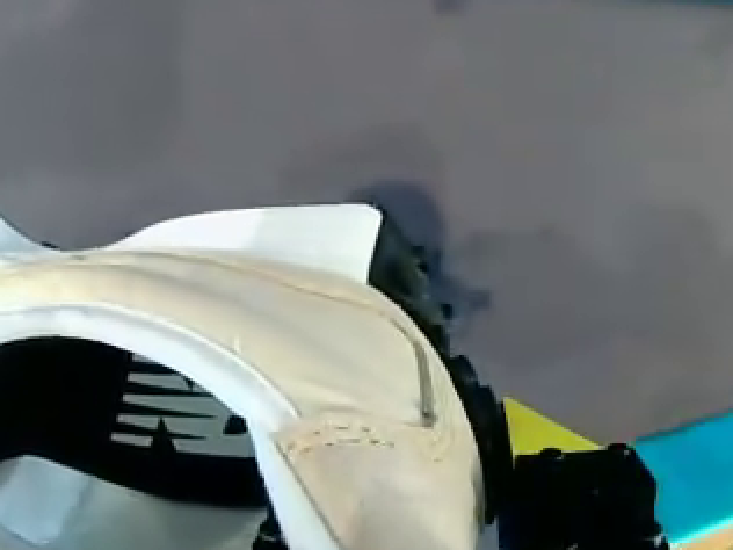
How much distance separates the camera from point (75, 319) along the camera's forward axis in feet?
0.272

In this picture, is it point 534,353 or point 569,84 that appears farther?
point 534,353

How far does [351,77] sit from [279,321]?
0.945 feet

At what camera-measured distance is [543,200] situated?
0.341 meters

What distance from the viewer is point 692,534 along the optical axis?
242 millimetres

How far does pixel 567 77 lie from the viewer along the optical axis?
1.058 feet

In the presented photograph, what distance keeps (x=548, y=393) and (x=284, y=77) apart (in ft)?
1.050

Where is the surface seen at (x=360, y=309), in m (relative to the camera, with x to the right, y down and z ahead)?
(-0.001, 0.007, 0.095)

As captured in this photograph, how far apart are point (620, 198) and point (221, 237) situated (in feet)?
1.059

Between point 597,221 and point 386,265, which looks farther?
point 597,221

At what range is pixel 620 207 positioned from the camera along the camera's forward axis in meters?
0.339

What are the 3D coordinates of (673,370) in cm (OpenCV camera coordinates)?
(26.4, 9.1, 36.3)

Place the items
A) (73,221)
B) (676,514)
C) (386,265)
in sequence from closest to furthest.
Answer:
(386,265) < (676,514) < (73,221)

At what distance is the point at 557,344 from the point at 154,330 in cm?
34.1

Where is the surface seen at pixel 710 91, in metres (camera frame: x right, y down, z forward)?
(0.286, -0.152, 0.315)

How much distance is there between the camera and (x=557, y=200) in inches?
13.40

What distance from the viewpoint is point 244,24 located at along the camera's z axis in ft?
1.077

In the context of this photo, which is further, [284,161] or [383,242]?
[284,161]

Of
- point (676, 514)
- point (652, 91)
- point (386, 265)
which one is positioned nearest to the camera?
point (386, 265)

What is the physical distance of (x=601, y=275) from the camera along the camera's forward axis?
0.349m

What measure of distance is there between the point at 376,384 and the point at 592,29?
35.4 cm

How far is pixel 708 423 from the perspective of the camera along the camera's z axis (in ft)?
1.199

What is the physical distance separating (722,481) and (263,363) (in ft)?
1.245
